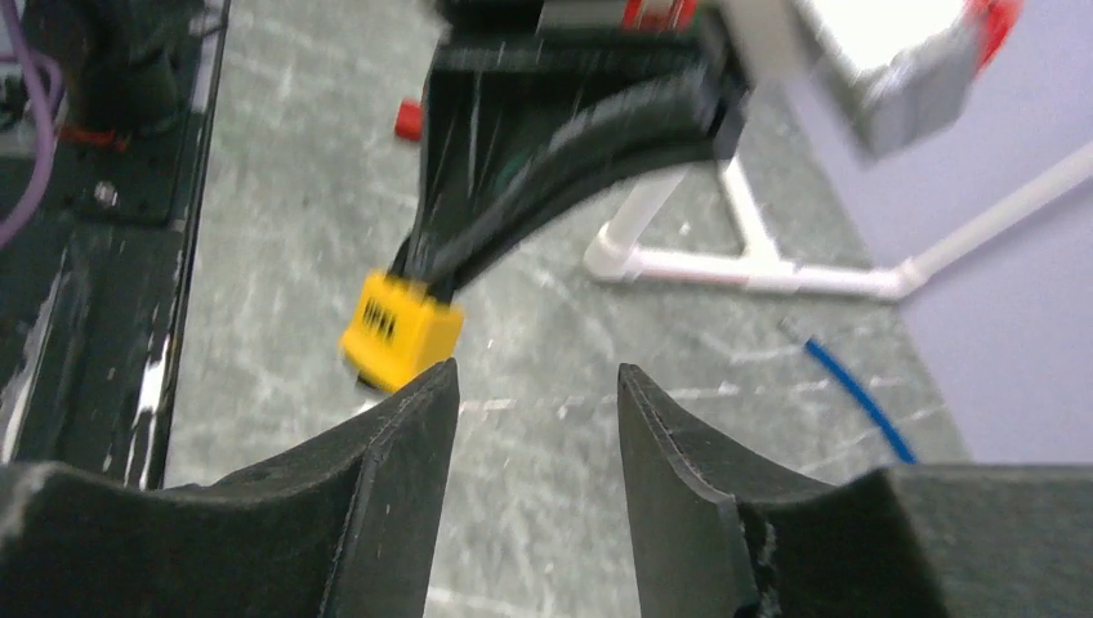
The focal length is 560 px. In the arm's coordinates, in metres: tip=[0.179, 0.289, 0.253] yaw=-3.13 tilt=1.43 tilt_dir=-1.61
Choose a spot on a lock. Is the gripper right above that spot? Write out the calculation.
Lock: at (400, 330)
Spot straight below the gripper: (410, 533)
Gap right in the picture ≈ -0.035 m
Gap up in the picture ≈ 0.039 m
Picture right, in the arm's axes = (cos(yaw), sin(yaw)) = (cos(-3.13), sin(-3.13)) = (-1.000, -0.012)
Picture up, in the arm's axes = (-sin(yaw), cos(yaw)) = (0.012, -1.000)
Move = gap right × picture right + gap up × picture up = -0.035 × (-1.000, -0.012) + 0.039 × (0.012, -1.000) = (0.035, -0.039) m
Target = tip + move = (0.179, 0.289) + (0.035, -0.039) = (0.214, 0.250) m
Length of the move = √(0.035² + (-0.039)²) = 0.052 m
Lined up (within 0.02 m)? 0.052 ≥ 0.02, so no
